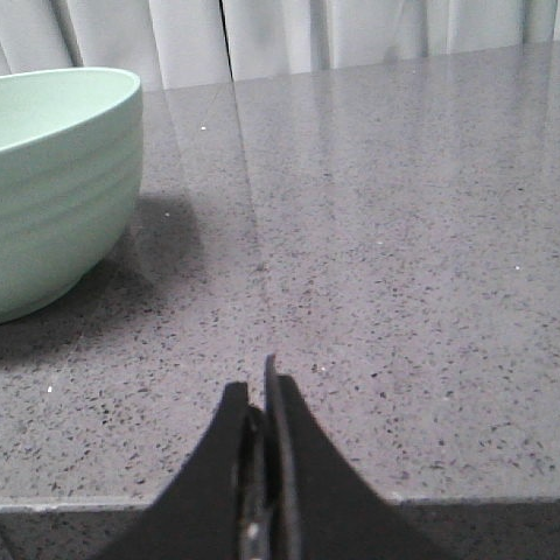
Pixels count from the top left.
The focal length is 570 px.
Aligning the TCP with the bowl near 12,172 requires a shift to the left.
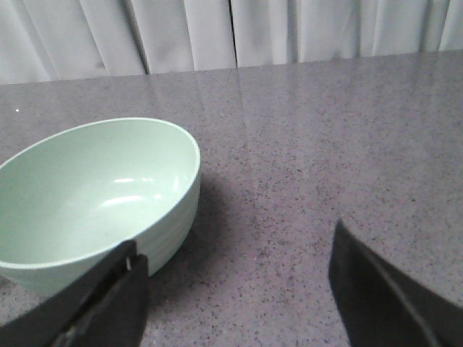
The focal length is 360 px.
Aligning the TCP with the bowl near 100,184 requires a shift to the left.
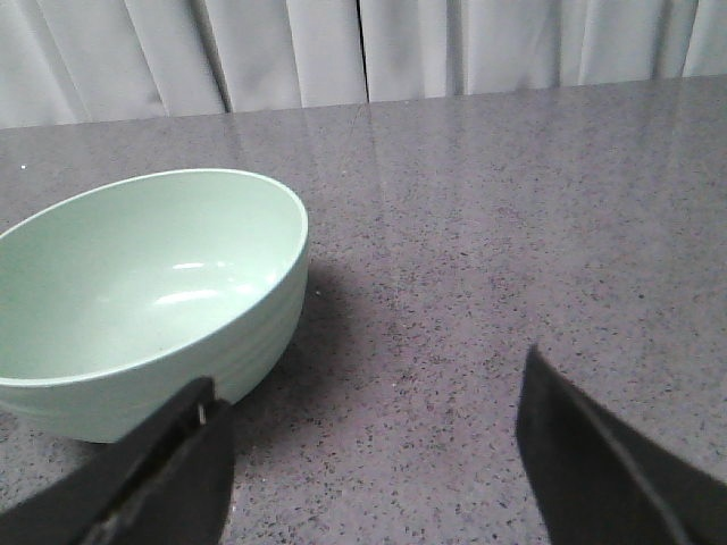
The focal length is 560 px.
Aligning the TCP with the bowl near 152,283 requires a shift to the left.
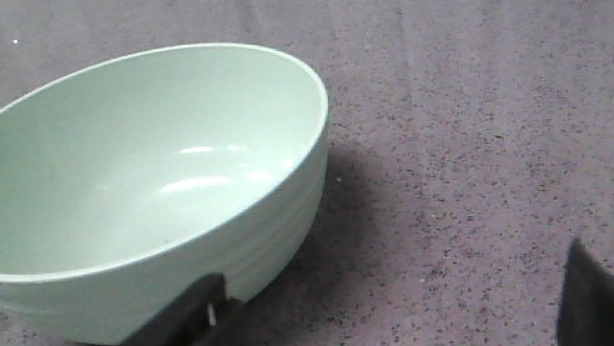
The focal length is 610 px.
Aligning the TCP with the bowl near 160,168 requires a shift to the left.
